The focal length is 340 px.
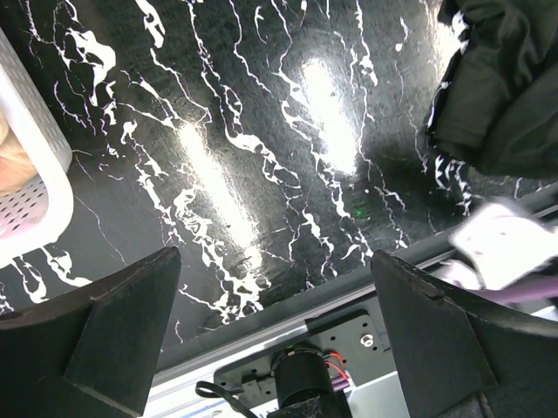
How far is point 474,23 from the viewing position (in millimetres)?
290

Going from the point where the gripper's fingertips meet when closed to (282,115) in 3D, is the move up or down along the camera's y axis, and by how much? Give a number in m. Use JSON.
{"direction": "up", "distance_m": 0.107}

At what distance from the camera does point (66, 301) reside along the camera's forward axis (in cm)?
8.4

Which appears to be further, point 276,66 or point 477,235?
point 276,66

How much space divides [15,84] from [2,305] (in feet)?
0.79

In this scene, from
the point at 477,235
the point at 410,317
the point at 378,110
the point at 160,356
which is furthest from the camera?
the point at 160,356

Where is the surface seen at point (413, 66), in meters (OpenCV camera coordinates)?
(0.120, -0.131, 0.304)

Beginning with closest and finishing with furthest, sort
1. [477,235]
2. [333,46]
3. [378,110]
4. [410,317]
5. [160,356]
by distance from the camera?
[410,317] → [477,235] → [333,46] → [378,110] → [160,356]

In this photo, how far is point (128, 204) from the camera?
320 millimetres

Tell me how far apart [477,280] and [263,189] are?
7.61 inches

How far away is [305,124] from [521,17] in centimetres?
19.7

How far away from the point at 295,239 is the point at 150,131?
173 millimetres

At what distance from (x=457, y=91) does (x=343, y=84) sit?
105 mm

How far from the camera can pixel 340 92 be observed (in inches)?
12.01

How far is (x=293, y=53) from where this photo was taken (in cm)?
28.9

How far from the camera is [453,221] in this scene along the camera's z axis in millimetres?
366

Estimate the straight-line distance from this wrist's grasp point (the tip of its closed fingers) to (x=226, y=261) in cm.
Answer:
21.3

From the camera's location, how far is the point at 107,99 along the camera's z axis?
11.26 inches

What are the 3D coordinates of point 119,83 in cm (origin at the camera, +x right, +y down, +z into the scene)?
(-13.5, -10.8, 28.3)

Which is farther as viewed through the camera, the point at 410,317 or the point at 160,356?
the point at 160,356

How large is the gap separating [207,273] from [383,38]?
27.8 centimetres

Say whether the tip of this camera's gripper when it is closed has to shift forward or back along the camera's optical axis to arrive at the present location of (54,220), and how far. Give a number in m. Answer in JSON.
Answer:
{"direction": "forward", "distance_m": 0.063}

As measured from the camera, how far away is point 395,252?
373 mm

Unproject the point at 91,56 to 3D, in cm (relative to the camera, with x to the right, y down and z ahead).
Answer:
(-15.4, -12.7, 27.3)

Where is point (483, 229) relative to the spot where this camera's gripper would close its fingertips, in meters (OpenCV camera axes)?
(0.133, -0.008, 0.069)

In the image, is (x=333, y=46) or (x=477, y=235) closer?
(x=477, y=235)

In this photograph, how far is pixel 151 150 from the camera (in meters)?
0.30
